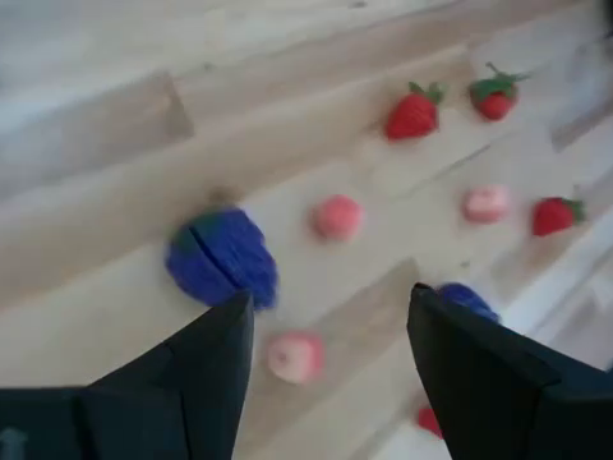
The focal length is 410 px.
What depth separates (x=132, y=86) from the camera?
21.3 cm

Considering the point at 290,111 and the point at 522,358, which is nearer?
the point at 522,358

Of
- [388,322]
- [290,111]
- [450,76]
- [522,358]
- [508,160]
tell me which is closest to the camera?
[522,358]

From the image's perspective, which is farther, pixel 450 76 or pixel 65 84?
pixel 450 76

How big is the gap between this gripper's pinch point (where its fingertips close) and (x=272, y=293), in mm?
103

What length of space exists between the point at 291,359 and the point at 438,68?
0.853 feet

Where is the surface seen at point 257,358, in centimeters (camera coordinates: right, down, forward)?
(-2.9, 7.5, 23.9)

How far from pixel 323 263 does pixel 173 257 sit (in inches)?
4.19

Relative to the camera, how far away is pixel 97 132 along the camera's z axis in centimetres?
20.2

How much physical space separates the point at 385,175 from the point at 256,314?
138 mm

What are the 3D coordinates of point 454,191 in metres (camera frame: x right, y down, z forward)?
(0.119, -0.032, 0.340)

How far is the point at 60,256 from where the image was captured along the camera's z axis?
19.0 centimetres

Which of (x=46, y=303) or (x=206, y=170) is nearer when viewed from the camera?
(x=46, y=303)

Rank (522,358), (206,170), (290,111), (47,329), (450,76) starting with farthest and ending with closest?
1. (450,76)
2. (290,111)
3. (206,170)
4. (47,329)
5. (522,358)

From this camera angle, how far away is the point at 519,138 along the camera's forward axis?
394 mm

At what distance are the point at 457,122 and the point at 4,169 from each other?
318mm

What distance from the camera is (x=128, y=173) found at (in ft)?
0.684

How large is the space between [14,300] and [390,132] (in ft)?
0.816

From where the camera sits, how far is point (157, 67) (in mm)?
220

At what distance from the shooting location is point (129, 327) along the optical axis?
0.204m

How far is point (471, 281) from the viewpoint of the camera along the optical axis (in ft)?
1.125

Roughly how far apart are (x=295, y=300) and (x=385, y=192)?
105 millimetres

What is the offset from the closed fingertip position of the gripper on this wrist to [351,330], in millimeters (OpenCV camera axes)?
(24, 47, 166)

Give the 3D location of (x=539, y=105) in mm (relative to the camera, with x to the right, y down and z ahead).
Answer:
(230, -123, 417)

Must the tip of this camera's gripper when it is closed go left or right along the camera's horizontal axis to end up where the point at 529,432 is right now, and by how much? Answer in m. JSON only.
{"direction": "right", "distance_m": 0.027}

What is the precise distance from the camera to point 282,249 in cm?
25.3

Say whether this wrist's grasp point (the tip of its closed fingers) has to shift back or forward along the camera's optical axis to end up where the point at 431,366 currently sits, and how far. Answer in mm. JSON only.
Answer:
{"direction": "back", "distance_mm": 18}
